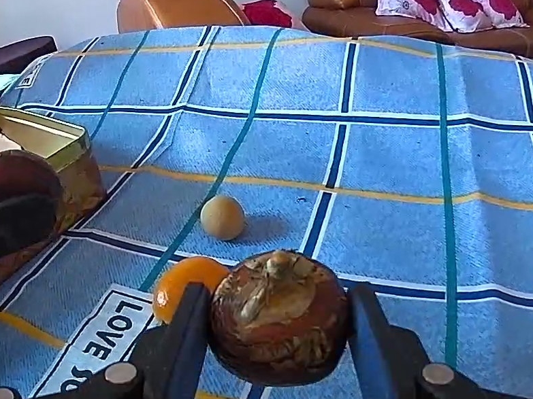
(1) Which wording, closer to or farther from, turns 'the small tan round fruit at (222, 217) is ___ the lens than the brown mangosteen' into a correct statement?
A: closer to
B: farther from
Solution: B
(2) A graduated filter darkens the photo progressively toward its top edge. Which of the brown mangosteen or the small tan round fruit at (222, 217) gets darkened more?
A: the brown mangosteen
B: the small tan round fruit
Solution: B
